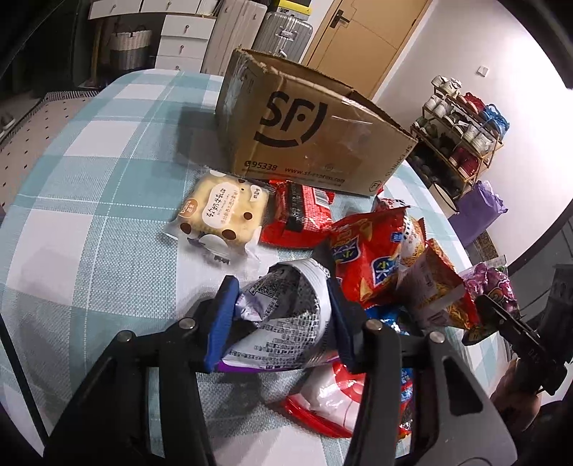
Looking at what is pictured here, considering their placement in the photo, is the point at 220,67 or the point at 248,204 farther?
the point at 220,67

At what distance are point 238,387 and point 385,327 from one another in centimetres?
10.9

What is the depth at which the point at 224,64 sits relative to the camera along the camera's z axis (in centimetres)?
142.3

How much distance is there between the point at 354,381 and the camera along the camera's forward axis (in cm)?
12.1

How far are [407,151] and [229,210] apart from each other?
24.9 centimetres

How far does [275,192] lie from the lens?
0.745 ft

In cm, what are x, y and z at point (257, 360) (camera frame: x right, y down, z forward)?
(-1.1, 6.5, 9.3)

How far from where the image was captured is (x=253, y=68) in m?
0.171

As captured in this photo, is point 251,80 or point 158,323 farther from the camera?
point 251,80

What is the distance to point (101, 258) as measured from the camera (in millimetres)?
130

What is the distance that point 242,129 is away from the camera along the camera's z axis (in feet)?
0.633

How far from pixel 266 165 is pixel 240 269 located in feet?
0.373

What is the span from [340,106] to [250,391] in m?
0.252

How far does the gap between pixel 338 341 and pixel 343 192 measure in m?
0.257

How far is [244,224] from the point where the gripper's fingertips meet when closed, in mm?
71

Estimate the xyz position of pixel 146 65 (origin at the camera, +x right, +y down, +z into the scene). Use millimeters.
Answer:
(-1207, -1442, 1302)

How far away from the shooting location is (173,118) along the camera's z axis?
0.277 meters

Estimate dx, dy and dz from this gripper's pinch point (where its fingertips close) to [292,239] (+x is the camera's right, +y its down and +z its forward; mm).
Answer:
(11, -23, 68)

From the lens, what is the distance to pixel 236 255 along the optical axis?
0.172m

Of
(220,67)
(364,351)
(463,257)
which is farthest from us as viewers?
(220,67)

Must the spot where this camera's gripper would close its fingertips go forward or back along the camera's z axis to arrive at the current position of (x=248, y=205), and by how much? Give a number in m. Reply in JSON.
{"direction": "forward", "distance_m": 0.068}

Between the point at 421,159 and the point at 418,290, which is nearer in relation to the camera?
the point at 418,290

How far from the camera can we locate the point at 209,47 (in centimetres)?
127.3

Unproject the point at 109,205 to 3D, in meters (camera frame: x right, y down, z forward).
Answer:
(-0.159, -0.020, 0.159)

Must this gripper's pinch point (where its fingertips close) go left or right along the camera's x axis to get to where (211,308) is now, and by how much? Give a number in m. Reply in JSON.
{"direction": "left", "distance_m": 0.029}

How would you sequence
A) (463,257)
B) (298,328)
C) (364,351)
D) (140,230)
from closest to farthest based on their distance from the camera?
(364,351), (298,328), (140,230), (463,257)

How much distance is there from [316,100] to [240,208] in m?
0.122
